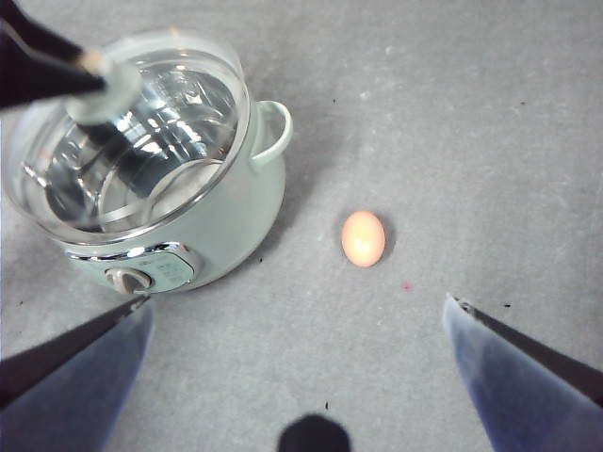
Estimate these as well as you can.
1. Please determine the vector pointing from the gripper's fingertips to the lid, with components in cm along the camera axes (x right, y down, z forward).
[-22.6, -7.6, 32.3]
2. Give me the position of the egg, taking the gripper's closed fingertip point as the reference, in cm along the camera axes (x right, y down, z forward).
[5.2, -1.6, 27.5]
